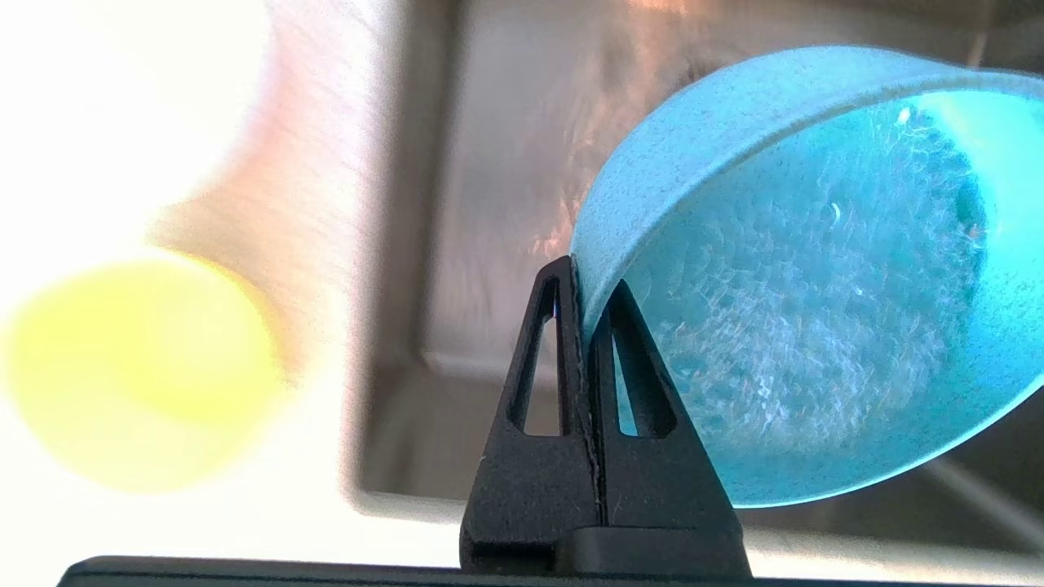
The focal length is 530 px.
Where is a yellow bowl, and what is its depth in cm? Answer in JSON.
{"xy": [139, 367], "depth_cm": 27.9}
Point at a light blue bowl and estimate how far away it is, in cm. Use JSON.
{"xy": [807, 286], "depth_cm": 16.1}
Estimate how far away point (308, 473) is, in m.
0.30
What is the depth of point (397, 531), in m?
0.31
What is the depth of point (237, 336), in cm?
27.7
